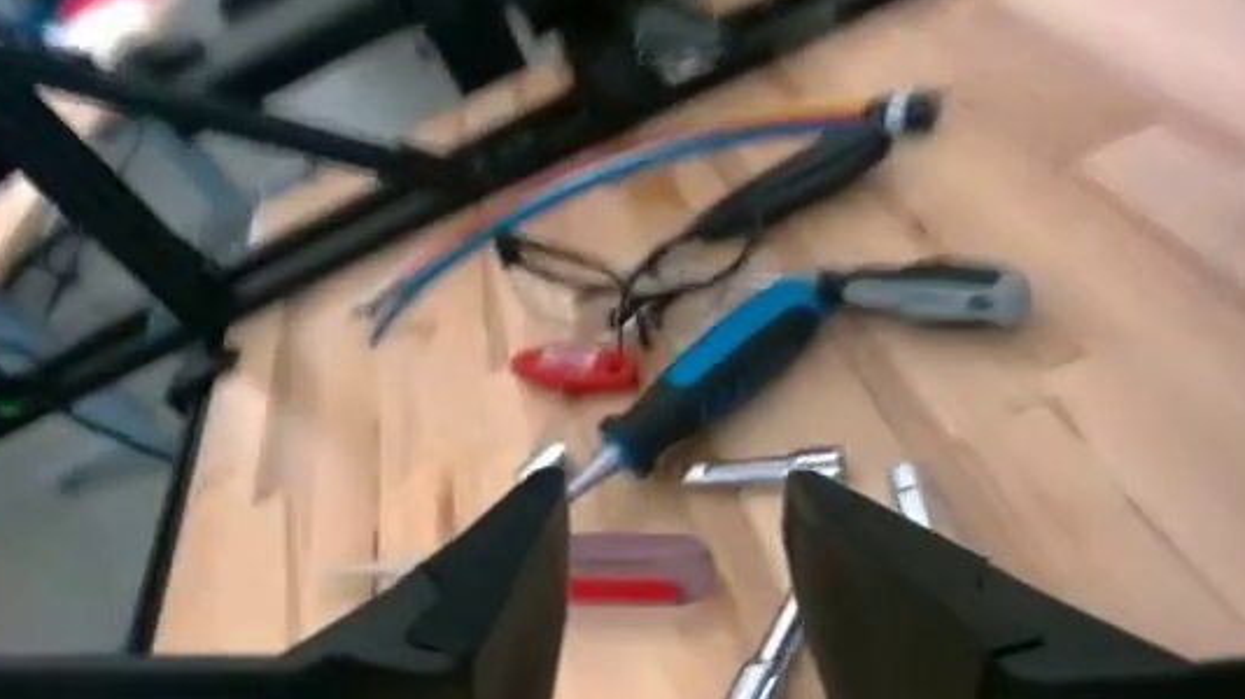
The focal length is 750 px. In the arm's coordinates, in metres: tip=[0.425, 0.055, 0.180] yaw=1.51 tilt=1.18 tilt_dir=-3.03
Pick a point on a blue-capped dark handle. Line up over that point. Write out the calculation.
Blue-capped dark handle: pixel (754, 346)
Spot straight below the gripper: below the picture
Offset right in the picture ≈ -0.006 m
Offset up in the picture ≈ 0.185 m
Picture right, in the arm's axes = (cos(yaw), sin(yaw)) = (cos(1.51), sin(1.51)) = (0.061, 0.998)
Picture up, in the arm's axes = (-sin(yaw), cos(yaw)) = (-0.998, 0.061)
Move = offset right * picture right + offset up * picture up = -0.006 * (0.061, 0.998) + 0.185 * (-0.998, 0.061) = (-0.185, 0.005) m
Goal = tip + move = (0.425, 0.055) + (-0.185, 0.005) = (0.240, 0.060) m
Distance to move = sqrt((-0.185)^2 + 0.005^2) = 0.185 m
Lined up to begin with (within 0.02 m)? 0.185 >= 0.02, so no
